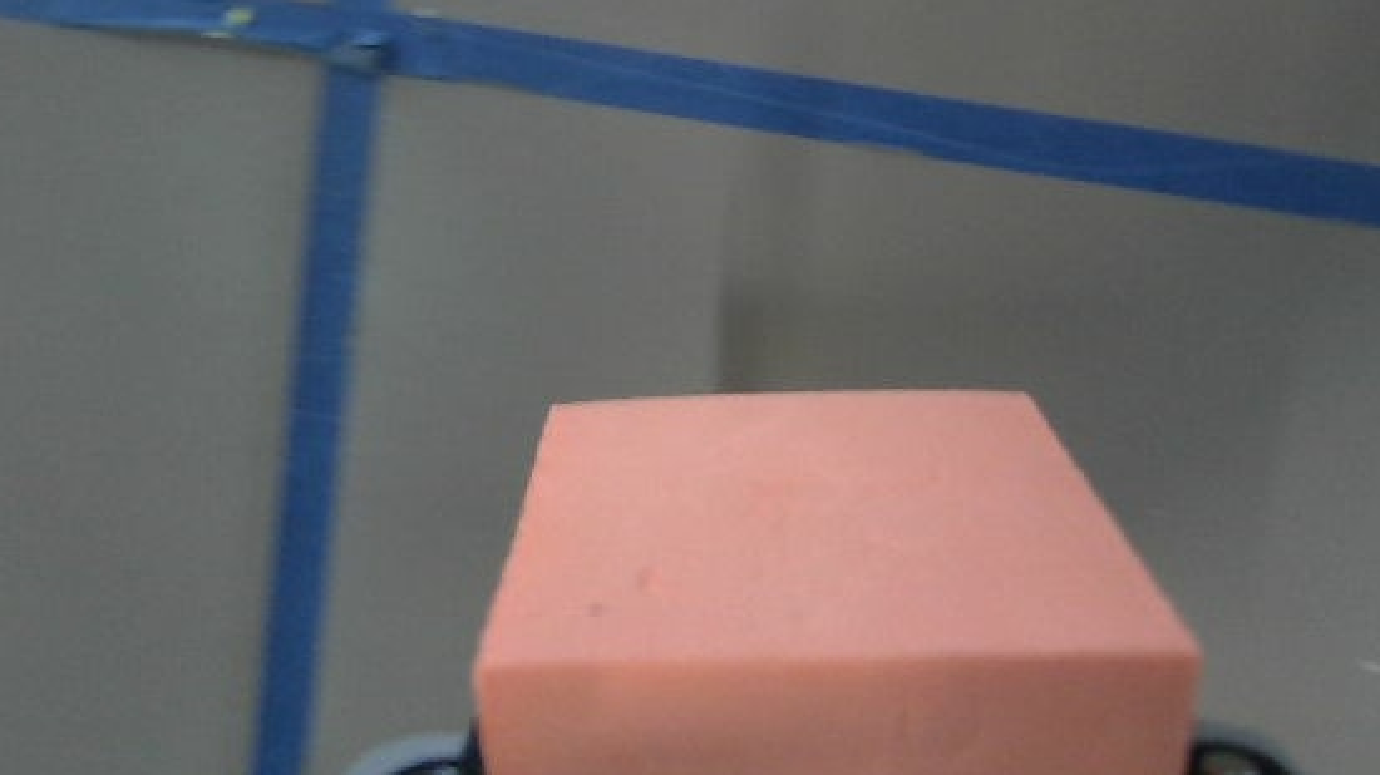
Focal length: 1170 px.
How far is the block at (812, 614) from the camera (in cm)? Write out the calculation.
Physical size ≈ 6.4 cm
Edges: (490, 614), (1173, 614)
Apparent size = 1173 - 490 = 683 px
Distance from the camera = focal length × physical size / apparent size = 1170 × 6.4 / 683 = 11.0 cm
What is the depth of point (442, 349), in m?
0.196
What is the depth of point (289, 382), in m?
0.197
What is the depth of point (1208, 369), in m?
0.192
